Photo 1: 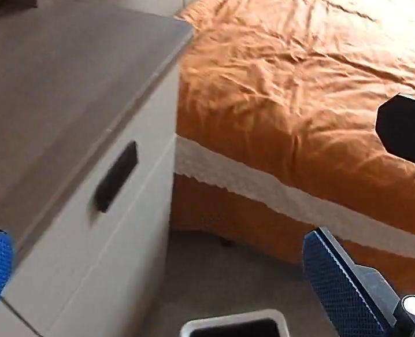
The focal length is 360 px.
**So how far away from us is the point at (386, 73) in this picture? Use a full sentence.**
The point at (386, 73) is at a depth of 89.7 cm.

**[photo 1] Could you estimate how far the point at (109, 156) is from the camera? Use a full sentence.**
The depth of the point at (109, 156) is 30.4 cm.

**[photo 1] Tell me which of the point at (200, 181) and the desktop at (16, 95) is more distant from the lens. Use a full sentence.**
From the camera's viewpoint, the farther of the point at (200, 181) and the desktop at (16, 95) is the point at (200, 181).

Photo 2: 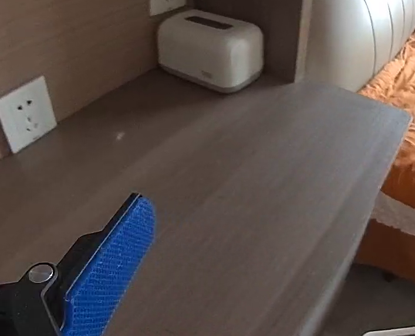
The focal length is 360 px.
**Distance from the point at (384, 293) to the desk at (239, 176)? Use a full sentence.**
As the crow flies, the desk at (239, 176) to the point at (384, 293) is 92.5 cm.

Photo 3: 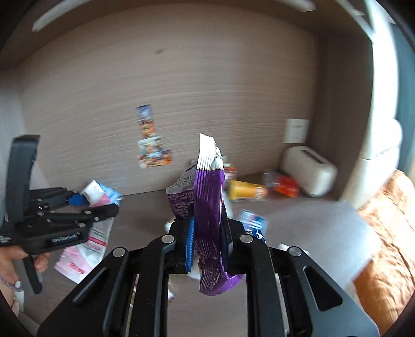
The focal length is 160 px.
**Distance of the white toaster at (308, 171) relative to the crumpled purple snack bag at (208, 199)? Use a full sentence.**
The actual distance between the crumpled purple snack bag at (208, 199) and the white toaster at (308, 171) is close to 40.3 cm.

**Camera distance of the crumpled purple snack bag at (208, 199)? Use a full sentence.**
In this image, the depth of the crumpled purple snack bag at (208, 199) is roughly 10.4 cm.

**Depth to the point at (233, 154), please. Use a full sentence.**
The camera is separated from the point at (233, 154) by 44.3 cm.

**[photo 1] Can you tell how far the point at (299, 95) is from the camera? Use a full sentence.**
Relative to the camera, the point at (299, 95) sits at a depth of 76.1 cm.

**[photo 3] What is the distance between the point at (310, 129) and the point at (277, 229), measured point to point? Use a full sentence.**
The estimated distance from the point at (277, 229) to the point at (310, 129) is 37.0 cm.

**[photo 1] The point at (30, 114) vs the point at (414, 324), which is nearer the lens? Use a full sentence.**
Comparing how far the point at (30, 114) and the point at (414, 324) are from the camera, the nearer is the point at (414, 324).

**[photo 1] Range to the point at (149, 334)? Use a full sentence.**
In camera coordinates, the point at (149, 334) has a depth of 86.5 cm.

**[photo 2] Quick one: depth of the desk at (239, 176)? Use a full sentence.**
The camera sees the desk at (239, 176) at a depth of 43.0 cm.

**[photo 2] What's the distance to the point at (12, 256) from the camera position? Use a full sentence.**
The range from the camera to the point at (12, 256) is 34.9 cm.

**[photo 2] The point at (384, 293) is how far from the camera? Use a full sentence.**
The distance between the lens and the point at (384, 293) is 105.8 cm.

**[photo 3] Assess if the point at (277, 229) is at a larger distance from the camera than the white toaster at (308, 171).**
No

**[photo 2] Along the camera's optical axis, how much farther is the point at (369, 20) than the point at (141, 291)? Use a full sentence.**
Along the optical axis, the point at (369, 20) lies beyond the point at (141, 291) by 52.3 cm.

